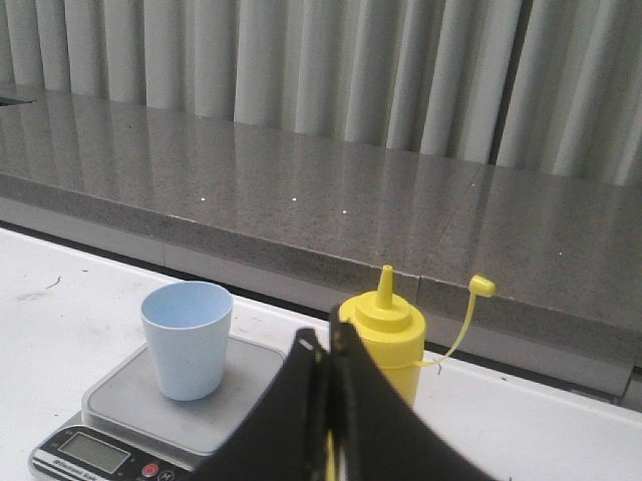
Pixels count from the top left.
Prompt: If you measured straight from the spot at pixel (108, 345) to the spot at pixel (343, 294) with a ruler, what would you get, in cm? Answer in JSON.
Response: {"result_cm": 27.5}

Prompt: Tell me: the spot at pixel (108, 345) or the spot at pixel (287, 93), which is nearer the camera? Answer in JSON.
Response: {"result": "spot at pixel (108, 345)"}

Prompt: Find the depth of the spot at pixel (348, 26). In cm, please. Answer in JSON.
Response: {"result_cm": 115.0}

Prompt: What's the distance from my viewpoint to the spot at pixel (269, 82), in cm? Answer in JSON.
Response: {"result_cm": 128.3}

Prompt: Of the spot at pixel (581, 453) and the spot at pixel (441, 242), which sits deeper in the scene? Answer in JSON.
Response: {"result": "spot at pixel (441, 242)"}

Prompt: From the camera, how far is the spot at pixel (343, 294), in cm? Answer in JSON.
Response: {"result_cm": 61.0}

